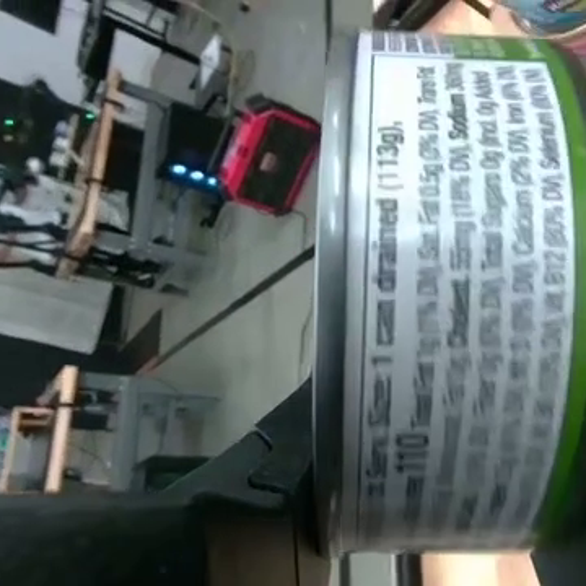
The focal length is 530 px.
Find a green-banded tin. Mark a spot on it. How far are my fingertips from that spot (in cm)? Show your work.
Where the fingertips would meet: at (418, 390), depth ≈ 11.0 cm
Green-banded tin: at (474, 267), depth ≈ 5.9 cm
Forward = object depth - fingertip depth = 5.9 - 11.0 = -5.1 cm
Right of the fingertips ≈ 0.2 cm
Down from the fingertips ≈ -2.2 cm
Total distance = √(forward² + right² + down²) = √((-5.1)² + 0.2² + (-2.2)²) = 5.6 cm
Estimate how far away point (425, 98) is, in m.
0.07
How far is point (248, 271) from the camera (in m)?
3.02
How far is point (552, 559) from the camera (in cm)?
7.7
